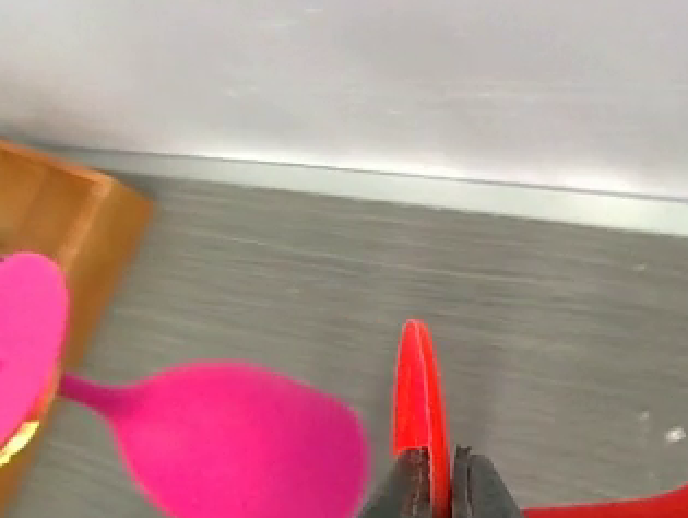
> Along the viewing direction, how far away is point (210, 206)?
0.688 m
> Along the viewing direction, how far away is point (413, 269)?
0.550 m
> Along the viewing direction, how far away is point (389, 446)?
0.505 m
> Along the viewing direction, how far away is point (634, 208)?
0.477 m
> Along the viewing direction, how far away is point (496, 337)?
0.493 m
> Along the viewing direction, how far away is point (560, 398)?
0.455 m
